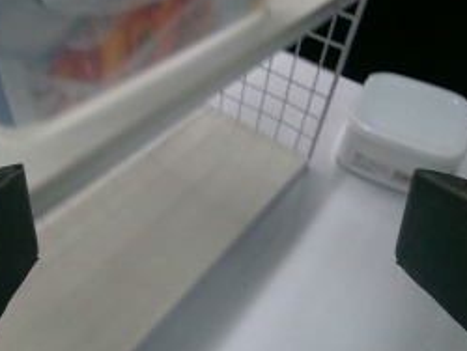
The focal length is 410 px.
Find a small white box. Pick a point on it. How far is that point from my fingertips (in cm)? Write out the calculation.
Where the fingertips would meet: at (225, 201), depth: about 11.2 cm
Small white box: at (408, 127), depth: about 39.8 cm
Forward = object depth - fingertip depth = 39.8 - 11.2 = 28.6 cm
Right of the fingertips: about 20.6 cm
Down from the fingertips: about -6.8 cm
Total distance = sqrt(forward^2 + right^2 + down^2) = sqrt(28.6^2 + 20.6^2 + (-6.8)^2) = 35.9 cm
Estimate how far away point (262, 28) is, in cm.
22.5
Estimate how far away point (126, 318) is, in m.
0.304
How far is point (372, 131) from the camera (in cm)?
39.6
